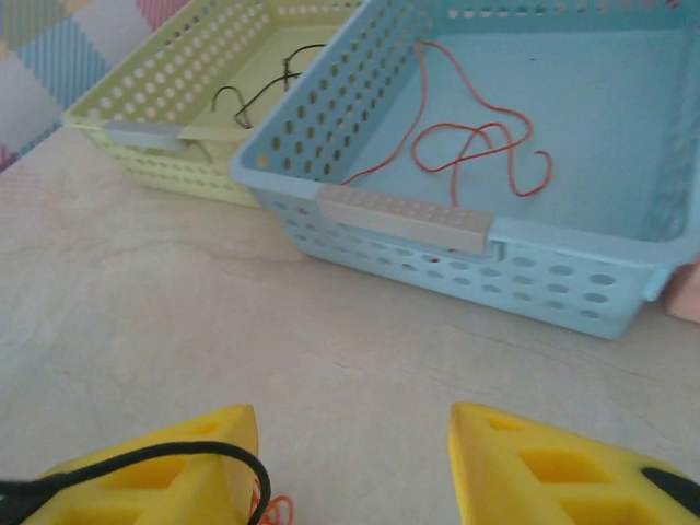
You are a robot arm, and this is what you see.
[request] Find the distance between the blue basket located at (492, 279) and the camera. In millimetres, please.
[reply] 202 mm
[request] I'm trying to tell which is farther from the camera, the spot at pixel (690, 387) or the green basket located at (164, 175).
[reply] the green basket located at (164, 175)
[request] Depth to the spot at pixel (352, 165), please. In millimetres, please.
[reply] 324 mm
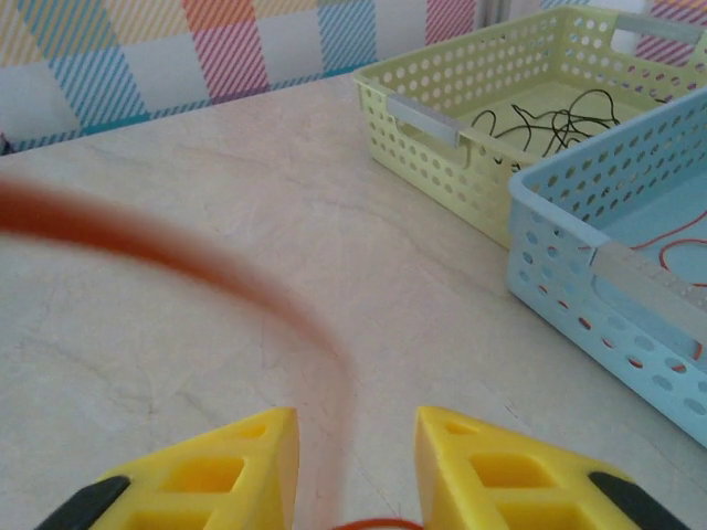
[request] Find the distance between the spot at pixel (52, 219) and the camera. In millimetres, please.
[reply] 399 mm
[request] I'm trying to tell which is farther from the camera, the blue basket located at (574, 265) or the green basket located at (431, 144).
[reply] the green basket
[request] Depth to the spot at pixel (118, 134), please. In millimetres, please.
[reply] 523 mm
